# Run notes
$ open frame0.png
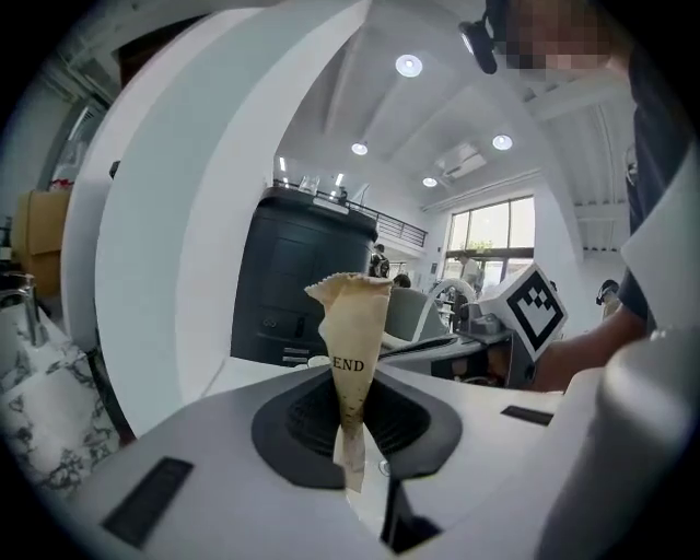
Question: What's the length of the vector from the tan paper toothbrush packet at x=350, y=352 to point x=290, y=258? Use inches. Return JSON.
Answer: {"result_in": 21.6}

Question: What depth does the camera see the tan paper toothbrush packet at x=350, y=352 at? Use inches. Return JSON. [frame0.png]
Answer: {"result_in": 3.0}

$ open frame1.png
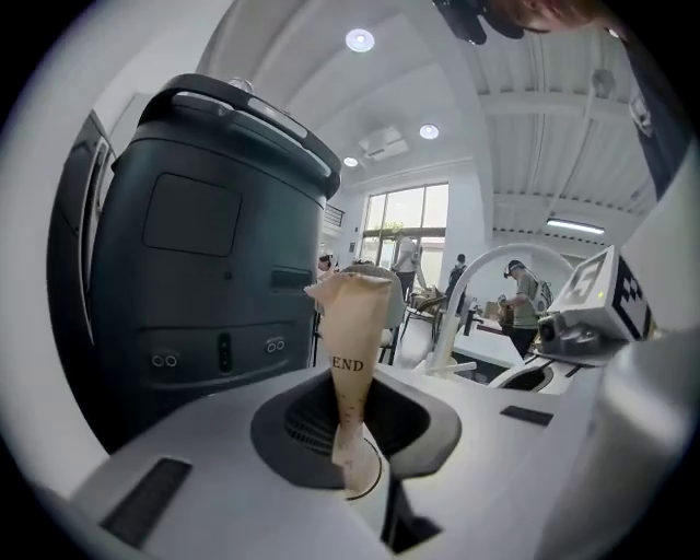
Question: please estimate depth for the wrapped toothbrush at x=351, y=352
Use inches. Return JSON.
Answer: {"result_in": 2.9}

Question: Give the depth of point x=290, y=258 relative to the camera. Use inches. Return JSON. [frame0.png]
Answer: {"result_in": 22.4}

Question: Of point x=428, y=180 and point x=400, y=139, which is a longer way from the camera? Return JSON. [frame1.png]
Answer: {"result": "point x=428, y=180"}

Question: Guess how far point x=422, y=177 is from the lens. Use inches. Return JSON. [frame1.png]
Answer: {"result_in": 188.9}

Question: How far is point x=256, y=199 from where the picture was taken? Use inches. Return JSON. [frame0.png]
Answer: {"result_in": 14.1}

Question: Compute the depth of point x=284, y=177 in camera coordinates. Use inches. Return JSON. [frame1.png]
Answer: {"result_in": 12.3}

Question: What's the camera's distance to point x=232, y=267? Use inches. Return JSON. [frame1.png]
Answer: {"result_in": 10.4}

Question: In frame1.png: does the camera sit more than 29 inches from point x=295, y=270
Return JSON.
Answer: {"result": false}

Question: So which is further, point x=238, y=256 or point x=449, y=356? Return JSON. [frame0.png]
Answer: {"result": "point x=238, y=256"}

